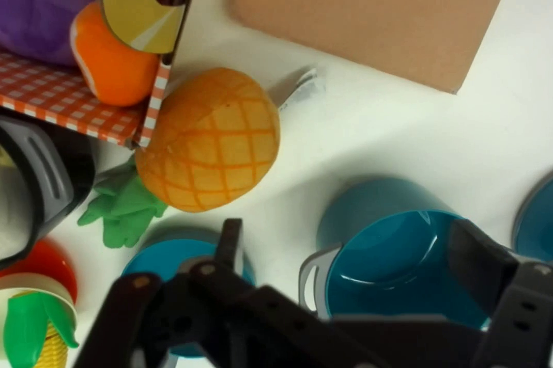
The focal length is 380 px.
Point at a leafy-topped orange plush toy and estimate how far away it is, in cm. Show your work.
Position in the image: (207, 158)
Edges: (156, 195), (262, 89)
Size in pixels = sqrt((262 - 156)**2 + (195 - 89)**2) = 150 px
Physical size ~ 9.3 cm
Depth = focal length * physical size / size in pixels = 380 * 9.3 / 150 = 23.6 cm
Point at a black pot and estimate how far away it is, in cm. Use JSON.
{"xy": [48, 150], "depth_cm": 20.7}
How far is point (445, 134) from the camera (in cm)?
29.4
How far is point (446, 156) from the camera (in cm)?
30.0
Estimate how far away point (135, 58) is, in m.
0.187
